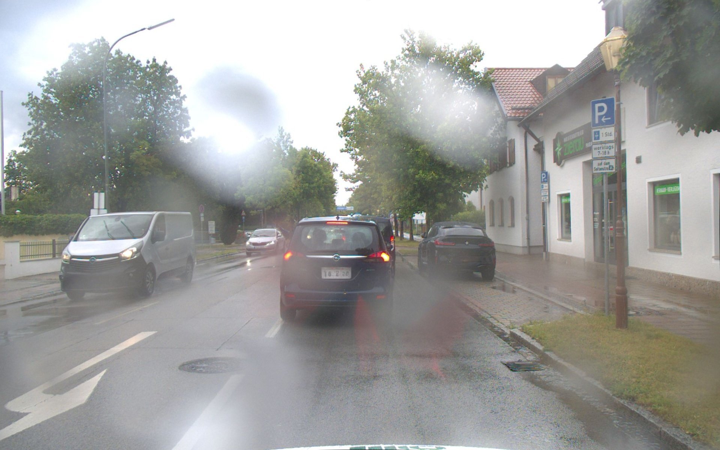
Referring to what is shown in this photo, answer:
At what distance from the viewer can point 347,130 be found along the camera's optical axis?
30.4 metres

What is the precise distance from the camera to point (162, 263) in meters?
14.8

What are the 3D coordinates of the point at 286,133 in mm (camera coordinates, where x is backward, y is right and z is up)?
(-57399, -7500, 7914)

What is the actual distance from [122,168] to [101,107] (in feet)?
10.8

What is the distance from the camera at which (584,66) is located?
9569 millimetres

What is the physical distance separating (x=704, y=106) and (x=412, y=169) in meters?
23.7

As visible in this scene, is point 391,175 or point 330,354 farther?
point 391,175

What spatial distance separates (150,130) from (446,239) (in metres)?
22.9

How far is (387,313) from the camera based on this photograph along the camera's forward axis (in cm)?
909

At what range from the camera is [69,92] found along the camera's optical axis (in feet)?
101

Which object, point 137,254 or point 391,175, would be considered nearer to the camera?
point 137,254

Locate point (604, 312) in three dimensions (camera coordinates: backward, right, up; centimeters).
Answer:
(-989, 390, -142)

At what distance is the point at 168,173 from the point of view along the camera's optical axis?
32558 mm

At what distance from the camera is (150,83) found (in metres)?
33.6

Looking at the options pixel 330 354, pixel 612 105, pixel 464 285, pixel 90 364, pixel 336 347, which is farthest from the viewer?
pixel 464 285

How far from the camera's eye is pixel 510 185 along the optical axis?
3056 centimetres

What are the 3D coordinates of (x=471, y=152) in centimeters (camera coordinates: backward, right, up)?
(-2837, 493, 310)

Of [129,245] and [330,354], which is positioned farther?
[129,245]

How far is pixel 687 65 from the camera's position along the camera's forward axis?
5.54 metres

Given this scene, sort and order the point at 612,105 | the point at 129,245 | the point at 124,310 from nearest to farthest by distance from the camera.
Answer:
the point at 612,105, the point at 124,310, the point at 129,245

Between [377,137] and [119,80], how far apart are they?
13.8 meters

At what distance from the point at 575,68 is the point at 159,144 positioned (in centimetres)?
2707

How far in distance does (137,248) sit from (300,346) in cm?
687
